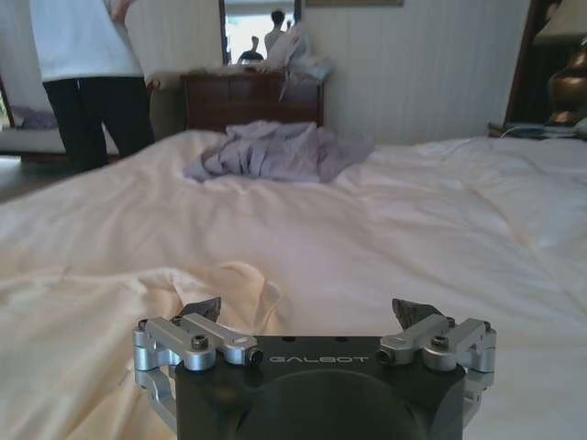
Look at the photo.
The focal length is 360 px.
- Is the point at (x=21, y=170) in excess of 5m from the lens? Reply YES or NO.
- NO
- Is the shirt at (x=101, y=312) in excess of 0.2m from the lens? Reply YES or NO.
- YES
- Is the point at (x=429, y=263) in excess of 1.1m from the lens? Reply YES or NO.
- NO
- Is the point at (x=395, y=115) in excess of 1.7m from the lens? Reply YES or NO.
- YES
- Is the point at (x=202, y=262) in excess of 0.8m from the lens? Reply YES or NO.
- NO
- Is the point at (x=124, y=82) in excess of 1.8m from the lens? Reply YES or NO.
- NO
